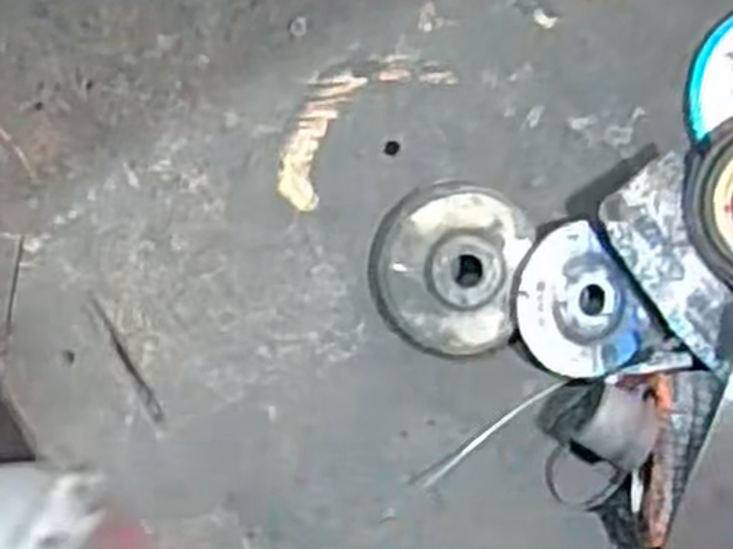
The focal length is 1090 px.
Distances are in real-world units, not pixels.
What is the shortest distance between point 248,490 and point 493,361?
0.443ft

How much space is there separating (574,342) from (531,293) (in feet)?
0.117

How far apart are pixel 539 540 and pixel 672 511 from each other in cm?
6.6

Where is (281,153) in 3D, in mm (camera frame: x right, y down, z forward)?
(-40, -57, 519)

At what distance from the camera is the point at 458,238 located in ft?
1.704

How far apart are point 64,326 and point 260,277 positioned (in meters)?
0.094

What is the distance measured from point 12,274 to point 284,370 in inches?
5.32

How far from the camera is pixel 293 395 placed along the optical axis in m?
0.527

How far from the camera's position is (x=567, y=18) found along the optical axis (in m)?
0.541

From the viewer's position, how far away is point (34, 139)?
49.9 cm

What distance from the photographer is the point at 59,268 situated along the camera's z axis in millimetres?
506

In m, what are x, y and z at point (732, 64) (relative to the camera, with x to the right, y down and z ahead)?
(0.181, -0.104, 0.550)

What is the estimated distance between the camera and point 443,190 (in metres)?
0.526

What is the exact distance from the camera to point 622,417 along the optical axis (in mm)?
518

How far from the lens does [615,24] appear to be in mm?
546

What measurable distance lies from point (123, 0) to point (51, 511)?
29.0 cm

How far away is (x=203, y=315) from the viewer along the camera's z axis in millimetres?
518

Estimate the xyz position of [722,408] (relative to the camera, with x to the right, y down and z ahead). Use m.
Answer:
(0.173, 0.065, 0.532)
